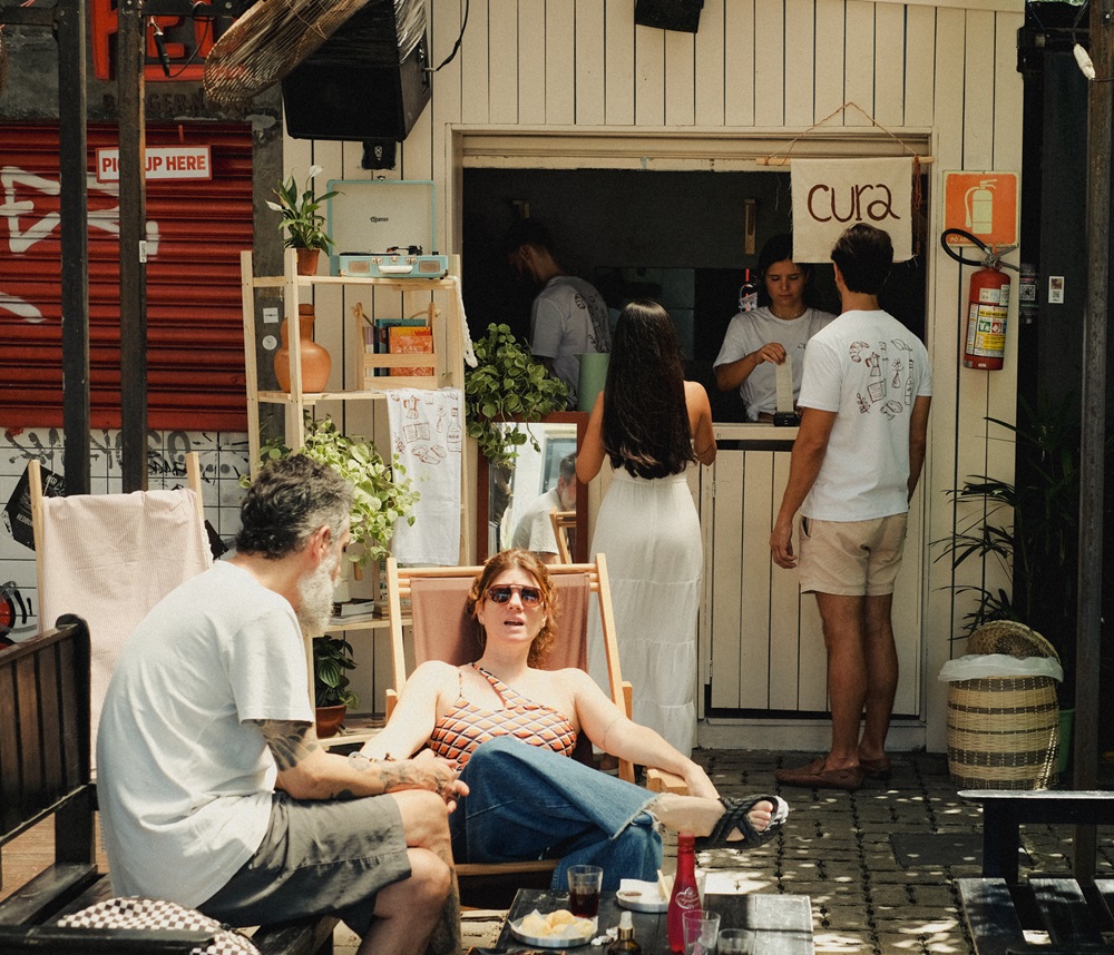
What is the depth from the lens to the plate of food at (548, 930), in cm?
318.4
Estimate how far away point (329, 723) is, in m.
6.121
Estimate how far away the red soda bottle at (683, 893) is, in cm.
316.6
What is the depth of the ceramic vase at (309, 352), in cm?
597.7
